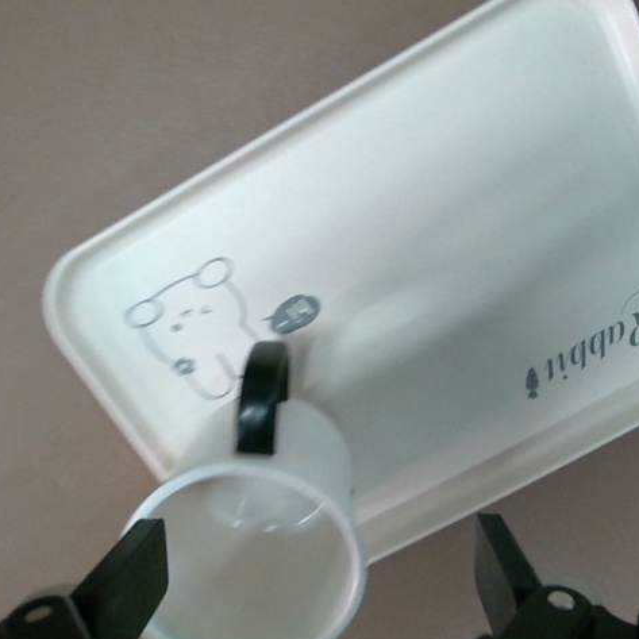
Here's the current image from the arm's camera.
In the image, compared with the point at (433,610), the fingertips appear higher.
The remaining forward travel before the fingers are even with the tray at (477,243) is 10.4 centimetres.
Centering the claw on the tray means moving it 7.0 centimetres to the right and 9.6 centimetres up.
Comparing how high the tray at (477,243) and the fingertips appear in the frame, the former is higher.
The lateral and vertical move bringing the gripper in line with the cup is 3.6 centimetres to the left and 6.5 centimetres down.
